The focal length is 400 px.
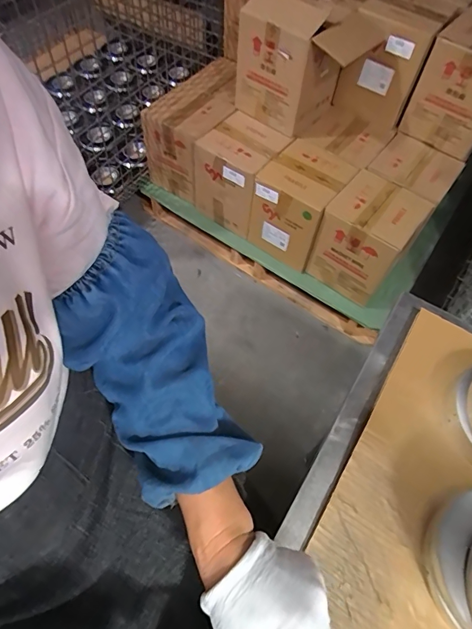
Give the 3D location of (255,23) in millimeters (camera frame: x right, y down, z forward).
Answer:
(51, -740, 1022)

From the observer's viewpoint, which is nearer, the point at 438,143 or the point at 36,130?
the point at 36,130

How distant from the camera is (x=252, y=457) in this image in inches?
12.70

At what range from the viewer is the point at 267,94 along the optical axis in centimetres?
113.1

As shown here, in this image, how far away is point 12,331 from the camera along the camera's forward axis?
0.22 metres

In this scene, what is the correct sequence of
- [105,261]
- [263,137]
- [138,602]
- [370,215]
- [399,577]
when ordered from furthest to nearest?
[263,137]
[370,215]
[138,602]
[399,577]
[105,261]

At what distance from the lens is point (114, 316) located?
286 millimetres

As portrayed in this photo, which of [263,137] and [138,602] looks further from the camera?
[263,137]

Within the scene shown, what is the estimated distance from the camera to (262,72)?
1.10 metres

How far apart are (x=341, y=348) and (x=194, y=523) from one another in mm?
1006

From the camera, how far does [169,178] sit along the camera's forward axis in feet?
4.40

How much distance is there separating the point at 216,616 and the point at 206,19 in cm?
174.5

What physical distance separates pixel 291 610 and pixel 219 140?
3.811 ft

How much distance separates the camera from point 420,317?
532 millimetres

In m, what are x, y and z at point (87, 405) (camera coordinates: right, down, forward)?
(-0.149, 0.092, 0.403)

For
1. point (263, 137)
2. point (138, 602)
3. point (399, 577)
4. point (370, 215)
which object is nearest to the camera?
point (399, 577)

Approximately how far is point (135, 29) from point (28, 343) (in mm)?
1905

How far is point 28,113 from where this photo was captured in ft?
0.65

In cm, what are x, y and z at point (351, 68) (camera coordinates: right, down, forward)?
(33.7, -71.9, 117.2)

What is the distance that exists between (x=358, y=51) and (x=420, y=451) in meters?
1.15

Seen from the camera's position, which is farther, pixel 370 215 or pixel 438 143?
pixel 438 143

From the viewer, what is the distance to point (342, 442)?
0.45m

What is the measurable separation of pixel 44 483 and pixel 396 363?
39.9 cm
